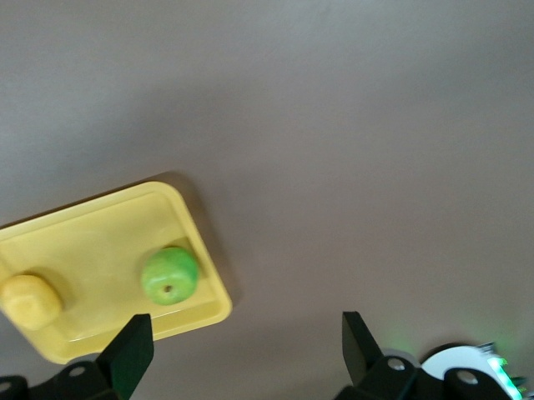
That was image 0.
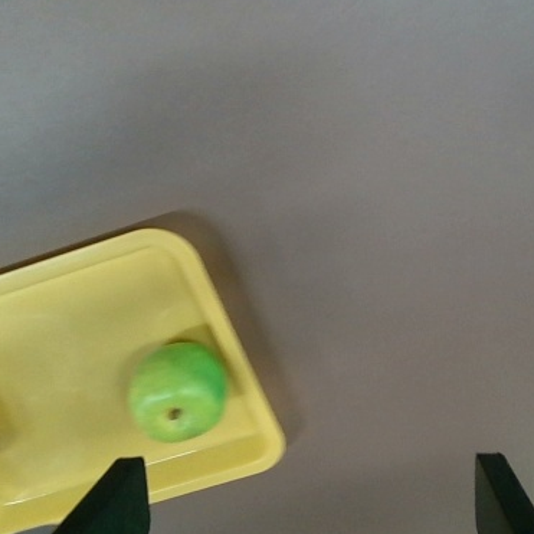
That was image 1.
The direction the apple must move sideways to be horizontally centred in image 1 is right.
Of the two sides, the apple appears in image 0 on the left.
